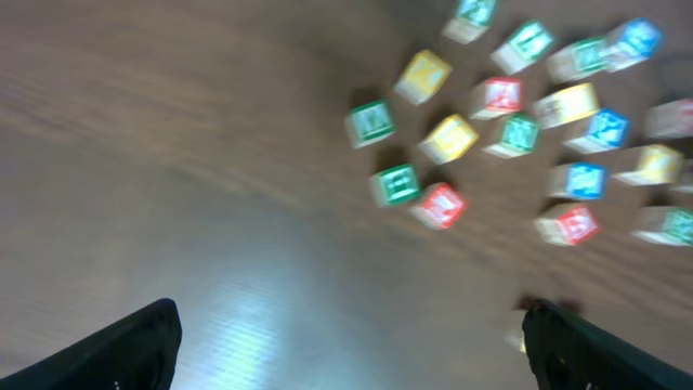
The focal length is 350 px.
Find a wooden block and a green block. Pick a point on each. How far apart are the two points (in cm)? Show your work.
Wooden block: pixel (427, 72), depth: about 31.2 cm
Green block: pixel (371, 126), depth: about 30.6 cm
Gap across the image: about 7.0 cm
Depth gap = 31.2 - 30.6 = 0.6 cm
Straight-line distance = sqrt(gap across the image^2 + depth gap^2) = sqrt(7.0^2 + 0.6^2) = 7.0 cm
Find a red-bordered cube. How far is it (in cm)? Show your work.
Position in the image: (441, 206)
Edges: (424, 194), (456, 219)
Size in the image = sqrt((456 - 424)^2 + (219 - 194)^2) = 41 px
Physical size: about 3.5 cm
Distance = focal length * physical size / size in the image = 350 * 3.5 / 41 = 29.9 cm
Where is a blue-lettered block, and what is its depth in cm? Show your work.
Position in the image: (600, 137)
Edges: (594, 115), (599, 150)
Size in the image = sqrt((599 - 594)^2 + (150 - 115)^2) = 35 px
Physical size: about 3.5 cm
Distance = focal length * physical size / size in the image = 350 * 3.5 / 35 = 35.0 cm
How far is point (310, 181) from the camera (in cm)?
33.0
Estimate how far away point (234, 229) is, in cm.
32.3
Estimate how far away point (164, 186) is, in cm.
31.8
